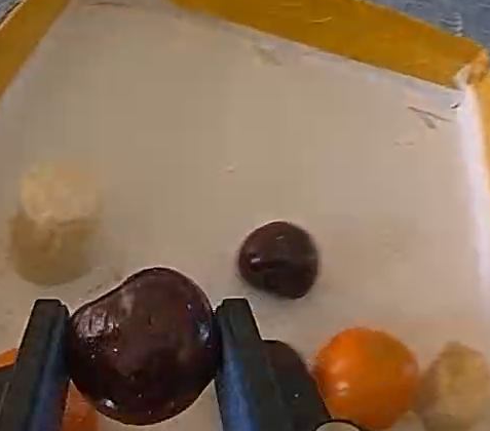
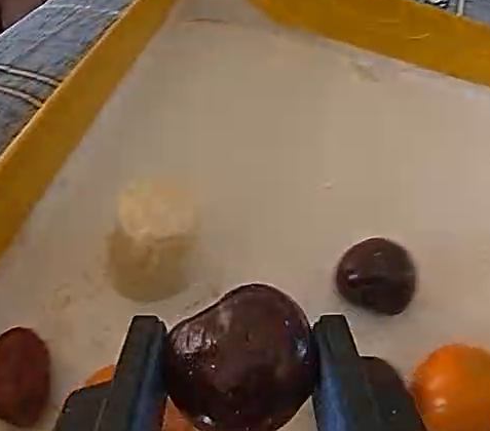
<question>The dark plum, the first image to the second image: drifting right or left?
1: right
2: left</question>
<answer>1</answer>
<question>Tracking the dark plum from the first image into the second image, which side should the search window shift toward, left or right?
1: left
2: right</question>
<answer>2</answer>
